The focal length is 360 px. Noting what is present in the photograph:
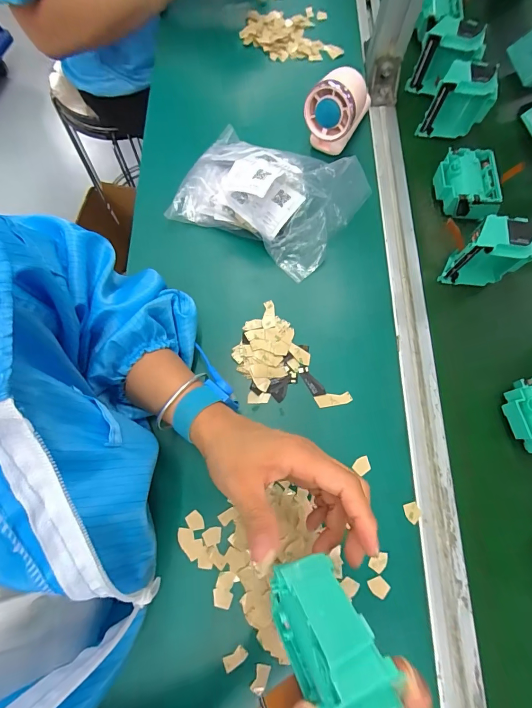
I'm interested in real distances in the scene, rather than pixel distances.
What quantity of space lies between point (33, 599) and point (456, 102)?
629 mm

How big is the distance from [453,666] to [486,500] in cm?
14.4

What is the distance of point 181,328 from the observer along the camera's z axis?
340mm

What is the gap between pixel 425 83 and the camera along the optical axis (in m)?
0.51

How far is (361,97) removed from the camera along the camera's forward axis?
1.389ft

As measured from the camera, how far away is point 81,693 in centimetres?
19.9

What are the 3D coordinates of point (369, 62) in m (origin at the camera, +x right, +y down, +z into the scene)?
(0.144, -0.407, 0.496)

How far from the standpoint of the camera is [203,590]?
31.3 cm

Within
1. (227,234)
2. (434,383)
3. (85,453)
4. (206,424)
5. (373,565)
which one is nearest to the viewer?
(85,453)

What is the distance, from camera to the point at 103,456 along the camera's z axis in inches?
8.23

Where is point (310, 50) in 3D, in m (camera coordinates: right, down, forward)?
(0.066, -0.449, 0.526)

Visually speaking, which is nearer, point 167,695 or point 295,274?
point 167,695

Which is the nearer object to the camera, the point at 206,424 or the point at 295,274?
the point at 206,424

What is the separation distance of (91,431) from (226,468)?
0.292 ft

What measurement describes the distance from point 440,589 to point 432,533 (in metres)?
0.04

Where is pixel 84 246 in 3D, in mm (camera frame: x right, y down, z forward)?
(-156, -93, 307)

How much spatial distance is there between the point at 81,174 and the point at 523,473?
1782 millimetres

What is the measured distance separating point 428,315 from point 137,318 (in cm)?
30.7

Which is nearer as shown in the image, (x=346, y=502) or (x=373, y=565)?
(x=346, y=502)

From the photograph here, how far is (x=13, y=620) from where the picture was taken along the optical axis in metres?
0.18

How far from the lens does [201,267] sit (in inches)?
17.61

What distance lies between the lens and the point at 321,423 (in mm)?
357

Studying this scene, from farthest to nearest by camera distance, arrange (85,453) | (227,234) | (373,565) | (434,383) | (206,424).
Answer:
(227,234) → (434,383) → (373,565) → (206,424) → (85,453)
